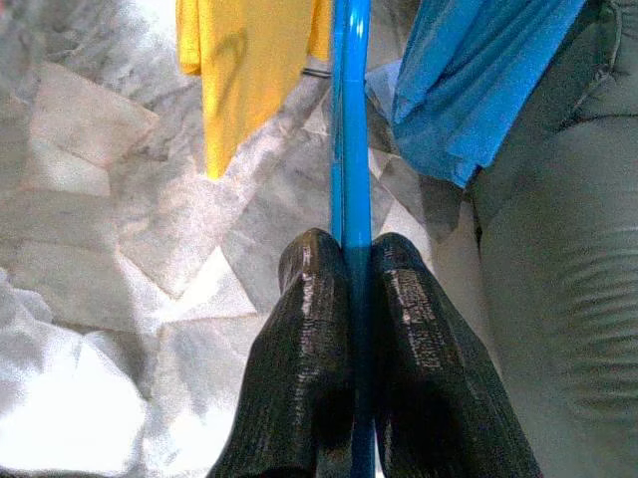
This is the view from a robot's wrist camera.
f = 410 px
Which is farther away in this picture, the spot at [620, 169] or the spot at [149, 202]?
=> That's the spot at [149, 202].
what is distance of the spot at [395, 194] to the camera
Roughly is fine.
=> That's 101cm.
How far does the spot at [212, 410] lie from the point of view of this shot? Roughly is fine.
=> The camera is 71cm from the spot at [212, 410].
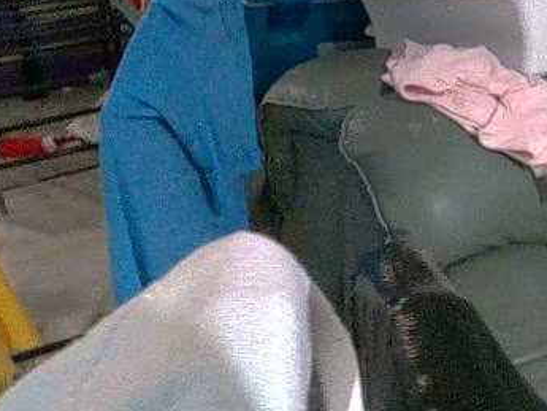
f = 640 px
Which is farther away in this picture, the spot at [160, 202] or the spot at [489, 164]?
=> That's the spot at [489, 164].
what is distance of the spot at [355, 129] to the camera
Roughly is fine.
=> That's 82cm.
How far does the spot at [284, 183] lie from the point of view of this shot? Roughly is fine.
=> The camera is 103cm from the spot at [284, 183].
